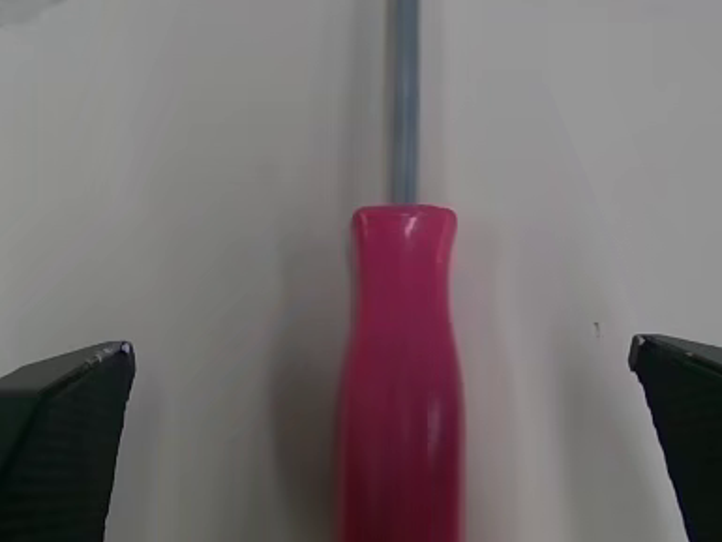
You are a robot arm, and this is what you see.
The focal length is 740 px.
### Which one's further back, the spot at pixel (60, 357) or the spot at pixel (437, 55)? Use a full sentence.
Checking the spot at pixel (60, 357) against the spot at pixel (437, 55), the farther from the camera turns out to be the spot at pixel (437, 55).

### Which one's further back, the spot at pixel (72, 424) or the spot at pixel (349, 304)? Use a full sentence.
Checking the spot at pixel (72, 424) against the spot at pixel (349, 304), the farther from the camera turns out to be the spot at pixel (349, 304).

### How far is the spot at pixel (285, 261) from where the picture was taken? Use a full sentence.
The spot at pixel (285, 261) lies at roughly 13.0 centimetres from the camera.

